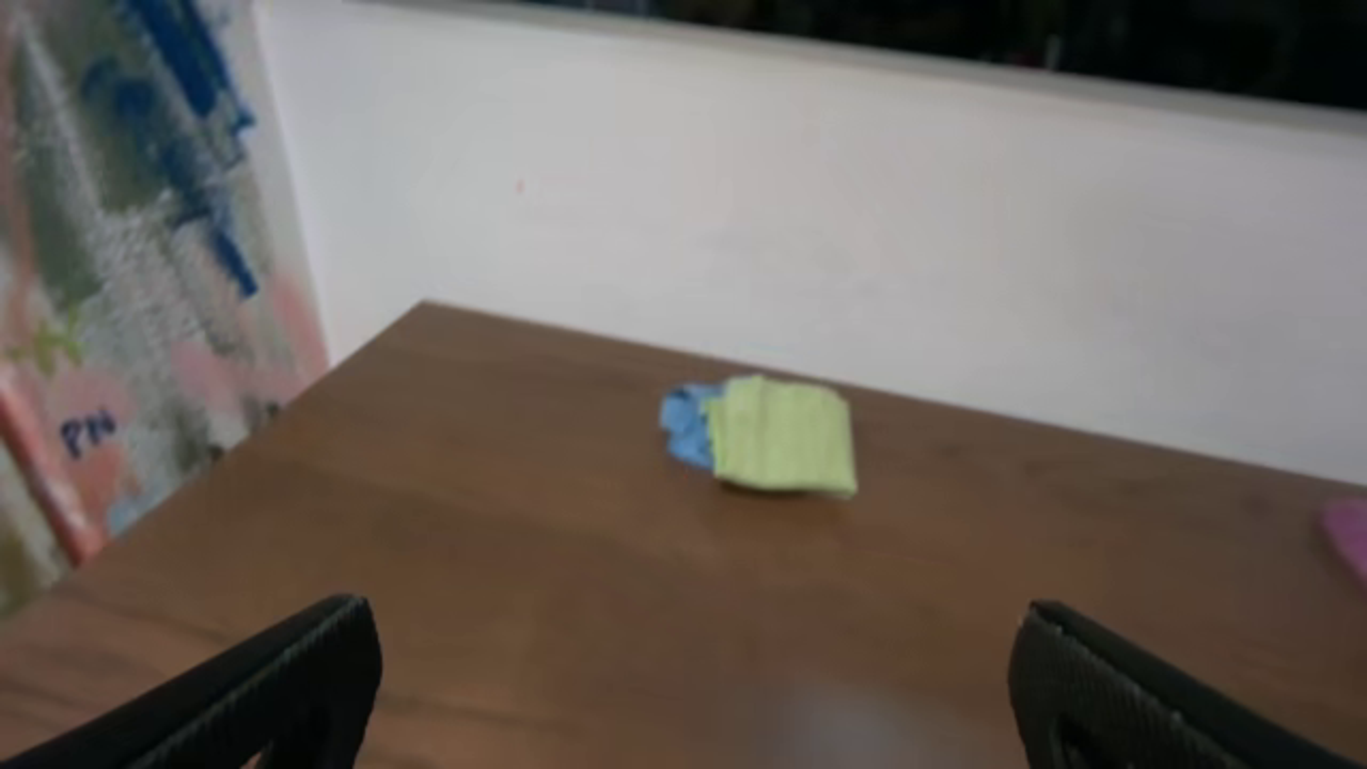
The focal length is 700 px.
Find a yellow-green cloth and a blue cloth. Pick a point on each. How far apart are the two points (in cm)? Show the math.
Yellow-green cloth: at (776, 419), depth ≈ 71.9 cm
Blue cloth: at (680, 409), depth ≈ 76.5 cm
Difference in the image plane ≈ 10.0 cm
Depth difference = 76.5 − 71.9 = 4.6 cm
Distance = √(difference in the image plane² + depth difference²) = √(10.0² + 4.6²) = 11.0 cm
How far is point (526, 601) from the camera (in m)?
0.58
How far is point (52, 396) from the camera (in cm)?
74.3
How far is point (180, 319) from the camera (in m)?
0.88
